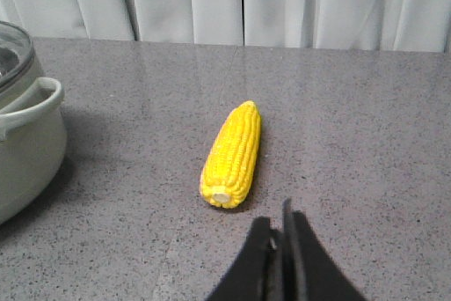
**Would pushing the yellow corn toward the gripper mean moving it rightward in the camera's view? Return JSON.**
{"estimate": "yes"}

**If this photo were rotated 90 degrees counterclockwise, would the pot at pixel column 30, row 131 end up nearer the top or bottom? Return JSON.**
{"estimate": "bottom"}

